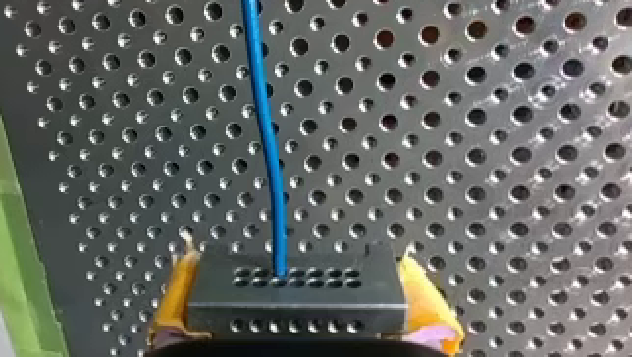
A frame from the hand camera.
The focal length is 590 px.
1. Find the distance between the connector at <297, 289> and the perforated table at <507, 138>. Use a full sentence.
Going straight from the connector at <297, 289> to the perforated table at <507, 138> covers 20.4cm.
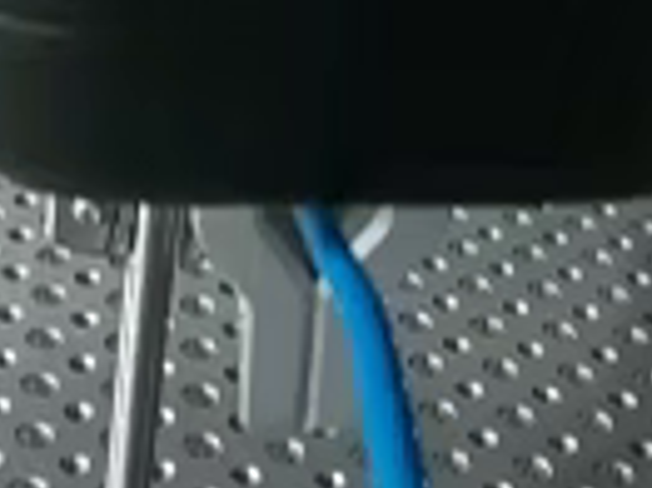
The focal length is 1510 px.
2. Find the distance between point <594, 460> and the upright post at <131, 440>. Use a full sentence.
Going straight from point <594, 460> to the upright post at <131, 440> covers 16.0cm.
